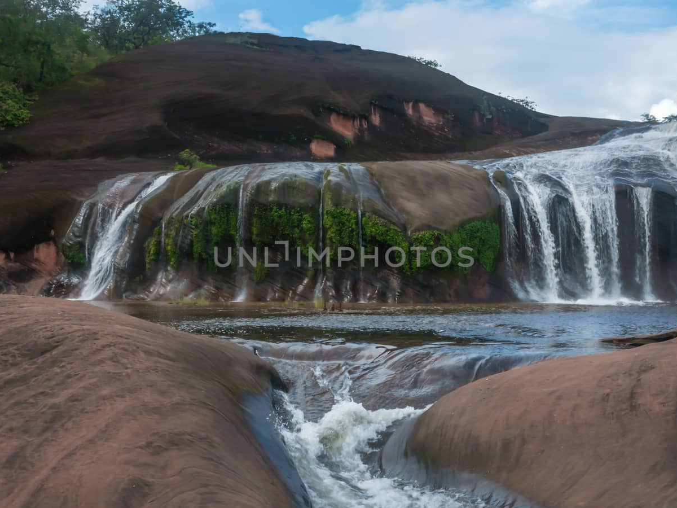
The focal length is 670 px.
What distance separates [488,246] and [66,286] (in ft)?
41.6

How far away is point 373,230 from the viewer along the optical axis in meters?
18.1

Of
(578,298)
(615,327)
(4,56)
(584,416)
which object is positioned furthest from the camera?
(4,56)

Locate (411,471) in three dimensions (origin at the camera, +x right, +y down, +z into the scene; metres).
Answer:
(0.47, 1.41, 4.33)

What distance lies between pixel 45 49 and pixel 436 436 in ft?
105

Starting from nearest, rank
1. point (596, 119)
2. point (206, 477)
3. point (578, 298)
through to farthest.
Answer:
point (206, 477), point (578, 298), point (596, 119)

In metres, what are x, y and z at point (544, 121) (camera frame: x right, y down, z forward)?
(12.40, -8.01, 40.25)

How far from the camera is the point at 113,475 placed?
2641 millimetres

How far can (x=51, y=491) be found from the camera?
8.36ft

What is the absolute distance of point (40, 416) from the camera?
9.95ft

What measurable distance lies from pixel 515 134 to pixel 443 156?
6548 millimetres

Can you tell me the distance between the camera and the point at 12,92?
91.2 ft

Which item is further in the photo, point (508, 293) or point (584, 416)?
point (508, 293)

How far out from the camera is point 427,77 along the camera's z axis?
3957 centimetres

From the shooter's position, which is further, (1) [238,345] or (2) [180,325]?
(2) [180,325]

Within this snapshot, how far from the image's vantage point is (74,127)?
27.8 meters

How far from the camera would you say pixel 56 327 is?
12.6 feet

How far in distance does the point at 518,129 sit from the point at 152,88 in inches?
823

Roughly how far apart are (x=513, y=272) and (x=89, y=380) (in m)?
17.2

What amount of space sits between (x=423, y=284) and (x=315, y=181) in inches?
169

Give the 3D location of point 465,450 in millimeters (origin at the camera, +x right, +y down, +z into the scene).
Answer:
(757, 1172, 3992)

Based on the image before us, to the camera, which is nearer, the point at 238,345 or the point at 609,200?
the point at 238,345

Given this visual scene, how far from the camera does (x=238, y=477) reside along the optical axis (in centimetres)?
304
